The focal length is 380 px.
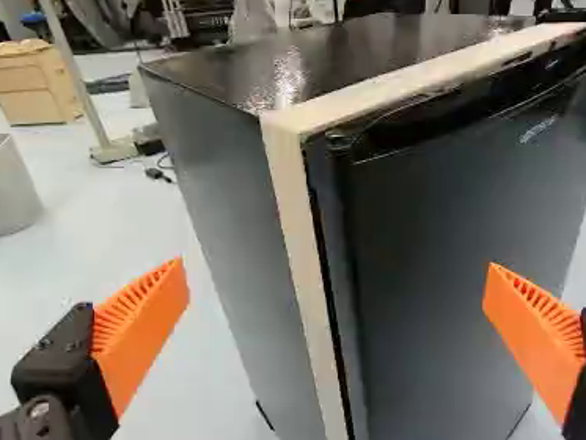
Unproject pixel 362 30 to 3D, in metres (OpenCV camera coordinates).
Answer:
(0.100, -0.276, 0.517)

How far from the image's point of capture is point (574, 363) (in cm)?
11.0

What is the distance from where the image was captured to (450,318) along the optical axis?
369 millimetres

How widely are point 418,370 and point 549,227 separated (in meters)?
0.25

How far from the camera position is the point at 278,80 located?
1.087 feet

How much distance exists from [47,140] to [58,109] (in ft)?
1.19

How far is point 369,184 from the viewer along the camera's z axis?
229 millimetres

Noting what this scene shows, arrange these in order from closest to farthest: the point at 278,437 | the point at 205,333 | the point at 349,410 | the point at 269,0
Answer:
the point at 349,410
the point at 278,437
the point at 205,333
the point at 269,0

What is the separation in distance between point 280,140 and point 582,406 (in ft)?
0.67

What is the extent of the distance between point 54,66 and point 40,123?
55.6 centimetres

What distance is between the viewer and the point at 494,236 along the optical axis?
1.159 feet

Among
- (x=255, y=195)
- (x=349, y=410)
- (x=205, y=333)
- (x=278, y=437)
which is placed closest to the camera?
(x=255, y=195)

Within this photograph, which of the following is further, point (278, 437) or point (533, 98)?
point (278, 437)

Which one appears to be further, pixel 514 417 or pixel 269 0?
pixel 269 0

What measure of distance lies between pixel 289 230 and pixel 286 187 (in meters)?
0.04

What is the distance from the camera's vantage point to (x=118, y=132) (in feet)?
9.40

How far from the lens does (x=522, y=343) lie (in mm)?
142

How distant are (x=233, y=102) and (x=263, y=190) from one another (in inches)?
2.91

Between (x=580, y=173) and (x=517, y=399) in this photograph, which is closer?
(x=580, y=173)

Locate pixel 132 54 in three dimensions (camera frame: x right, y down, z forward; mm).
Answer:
(-2414, -2535, 5837)

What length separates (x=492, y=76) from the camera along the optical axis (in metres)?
0.27

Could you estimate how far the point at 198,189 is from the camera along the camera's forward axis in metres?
0.49

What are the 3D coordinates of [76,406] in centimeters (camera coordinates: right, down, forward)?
(-6.1, 5.3, 12.1)
